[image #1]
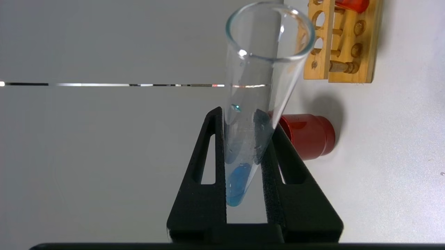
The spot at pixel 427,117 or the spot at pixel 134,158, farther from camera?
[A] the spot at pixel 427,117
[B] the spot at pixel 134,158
[B]

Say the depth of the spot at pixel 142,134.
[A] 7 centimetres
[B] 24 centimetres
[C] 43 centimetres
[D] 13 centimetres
[C]

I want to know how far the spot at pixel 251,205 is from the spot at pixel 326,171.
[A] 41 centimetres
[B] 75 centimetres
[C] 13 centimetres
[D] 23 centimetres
[D]

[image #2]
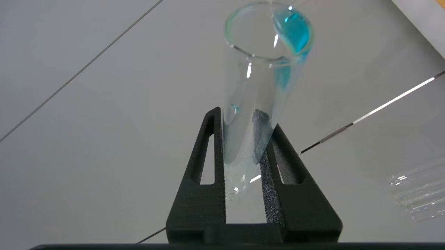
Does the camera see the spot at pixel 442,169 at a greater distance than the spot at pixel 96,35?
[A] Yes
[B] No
[B]

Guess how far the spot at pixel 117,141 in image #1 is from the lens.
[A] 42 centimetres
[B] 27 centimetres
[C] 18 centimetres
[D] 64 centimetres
[A]

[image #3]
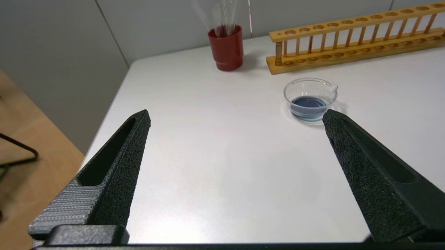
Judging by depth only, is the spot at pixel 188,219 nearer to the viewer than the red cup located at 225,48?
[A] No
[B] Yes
[B]

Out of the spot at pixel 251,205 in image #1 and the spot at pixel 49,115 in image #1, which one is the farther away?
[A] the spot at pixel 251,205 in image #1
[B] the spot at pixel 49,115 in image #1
[A]

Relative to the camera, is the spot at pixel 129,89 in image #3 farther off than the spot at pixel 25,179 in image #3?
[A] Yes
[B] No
[B]

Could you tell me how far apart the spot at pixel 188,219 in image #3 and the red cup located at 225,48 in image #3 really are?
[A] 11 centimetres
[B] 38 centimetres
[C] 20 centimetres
[B]

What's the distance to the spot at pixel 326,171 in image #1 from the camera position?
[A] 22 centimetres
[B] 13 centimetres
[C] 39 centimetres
[C]

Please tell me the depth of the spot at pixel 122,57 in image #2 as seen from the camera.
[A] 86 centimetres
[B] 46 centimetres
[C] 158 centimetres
[B]

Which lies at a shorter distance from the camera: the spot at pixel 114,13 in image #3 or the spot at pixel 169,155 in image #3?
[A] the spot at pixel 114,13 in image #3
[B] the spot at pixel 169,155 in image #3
[B]

